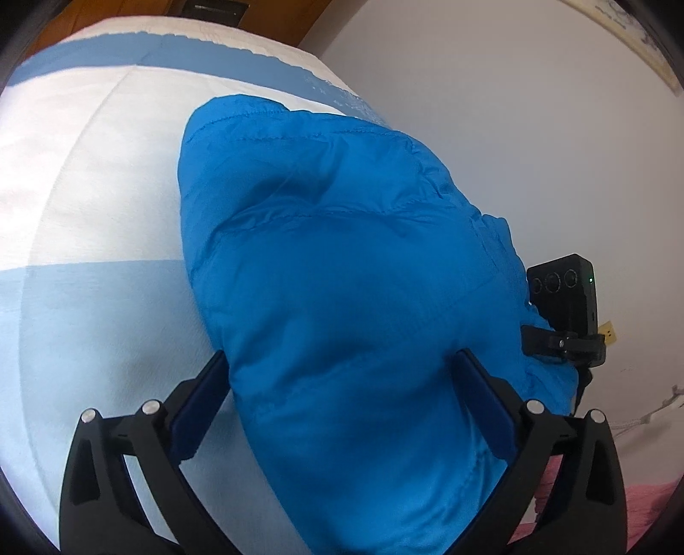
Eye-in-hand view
(1) What's the depth of the spot at pixel column 176, row 315 in this frame (inches)? Reply in plain English.
Solution: 4.0in or so.
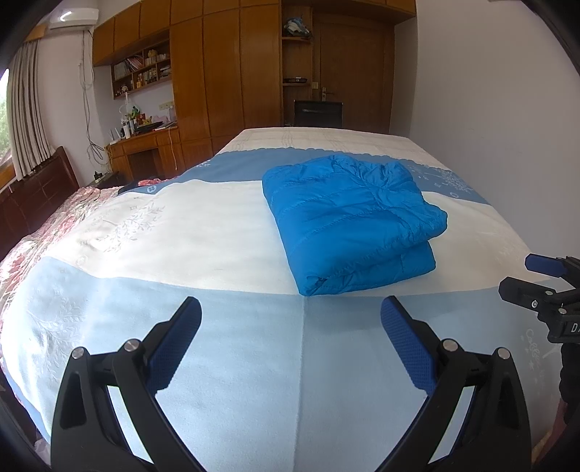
(2) What's the depth of the spot at pixel column 114, row 127 in this frame (inches)? Reply in plain English.
Solution: 75.8in or so.
